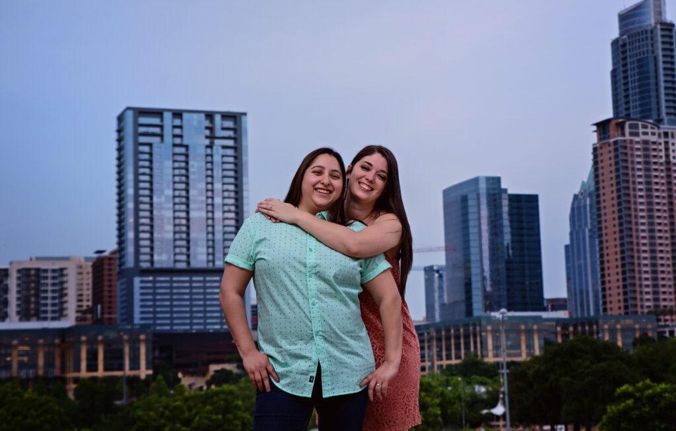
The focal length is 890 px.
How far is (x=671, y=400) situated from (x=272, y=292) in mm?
27825

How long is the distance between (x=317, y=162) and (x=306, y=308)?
0.64 meters

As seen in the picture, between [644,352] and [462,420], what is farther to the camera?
[462,420]

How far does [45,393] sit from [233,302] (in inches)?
2422

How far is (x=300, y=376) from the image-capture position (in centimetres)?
323

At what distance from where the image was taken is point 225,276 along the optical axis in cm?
341

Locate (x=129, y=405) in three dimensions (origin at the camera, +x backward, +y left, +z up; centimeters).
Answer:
(-5134, 1198, -1093)

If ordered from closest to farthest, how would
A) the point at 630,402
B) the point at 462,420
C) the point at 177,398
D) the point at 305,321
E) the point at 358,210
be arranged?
1. the point at 305,321
2. the point at 358,210
3. the point at 630,402
4. the point at 177,398
5. the point at 462,420

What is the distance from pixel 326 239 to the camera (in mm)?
3389

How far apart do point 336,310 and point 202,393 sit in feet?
129

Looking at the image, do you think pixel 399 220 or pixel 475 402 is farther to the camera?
pixel 475 402

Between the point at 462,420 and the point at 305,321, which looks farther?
the point at 462,420

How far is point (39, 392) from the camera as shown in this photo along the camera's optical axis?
5828 cm

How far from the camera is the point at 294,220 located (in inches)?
135

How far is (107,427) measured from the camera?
1821 inches

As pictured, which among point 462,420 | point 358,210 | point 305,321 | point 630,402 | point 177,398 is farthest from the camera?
point 462,420

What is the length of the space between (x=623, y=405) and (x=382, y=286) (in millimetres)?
28386

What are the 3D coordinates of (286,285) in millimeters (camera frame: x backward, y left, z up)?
(-3309, 190, -259)

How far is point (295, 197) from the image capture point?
3689 mm

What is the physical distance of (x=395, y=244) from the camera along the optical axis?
12.1 ft

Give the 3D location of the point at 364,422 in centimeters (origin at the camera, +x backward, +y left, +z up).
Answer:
(-365, -11, -85)

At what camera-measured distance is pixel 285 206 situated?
349cm

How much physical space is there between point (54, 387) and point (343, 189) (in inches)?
2910
